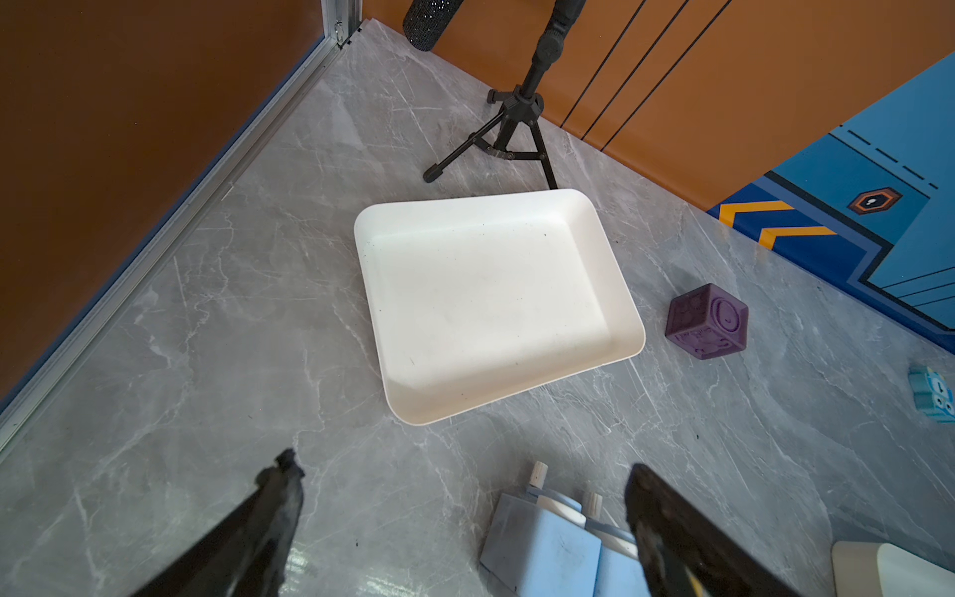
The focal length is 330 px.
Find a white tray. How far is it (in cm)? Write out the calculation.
Position in the image: (502, 307)
Edges: (372, 323), (609, 245)
Apparent size = √((609 - 372)² + (323 - 245)²) = 250 px
Real size ≈ 27.1 cm
Depth = focal length · real size / apparent size = 330 · 27.1 / 250 = 35.8 cm
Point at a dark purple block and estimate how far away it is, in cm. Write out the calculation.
Position in the image: (708, 318)
Edges: (704, 359), (709, 283)
Apparent size = √((709 - 704)² + (359 - 283)²) = 76 px
Real size ≈ 8.7 cm
Depth = focal length · real size / apparent size = 330 · 8.7 / 76 = 37.8 cm
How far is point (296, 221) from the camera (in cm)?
32.7
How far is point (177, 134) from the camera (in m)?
0.32
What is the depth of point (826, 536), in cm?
38.1
